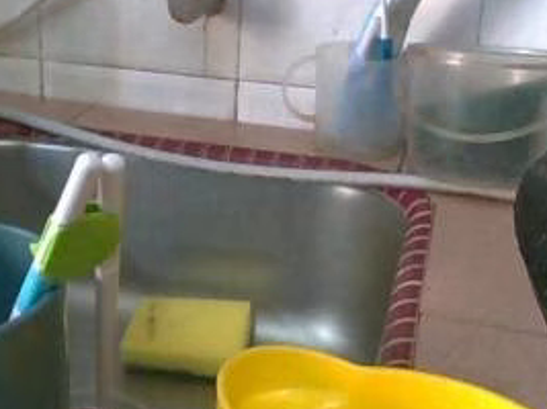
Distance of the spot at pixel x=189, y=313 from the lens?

About 66.8 cm

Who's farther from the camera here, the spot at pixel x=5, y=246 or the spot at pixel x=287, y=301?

The spot at pixel x=287, y=301

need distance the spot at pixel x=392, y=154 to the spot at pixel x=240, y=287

About 16.1 cm

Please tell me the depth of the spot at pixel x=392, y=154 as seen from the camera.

About 64.6 cm

